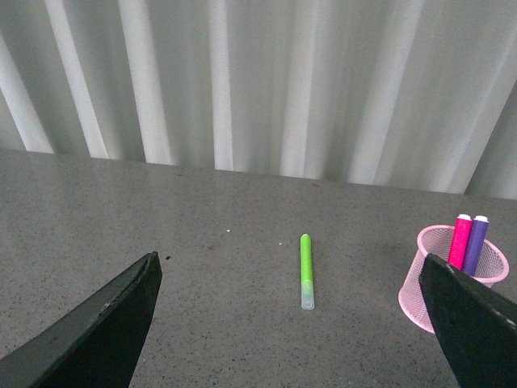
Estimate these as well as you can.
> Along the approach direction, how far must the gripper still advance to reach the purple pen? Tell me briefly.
8.3 in more.
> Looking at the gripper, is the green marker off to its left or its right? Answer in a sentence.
It's right for the green marker.
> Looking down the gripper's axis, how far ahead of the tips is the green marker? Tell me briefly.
Around 11.1 in forward.
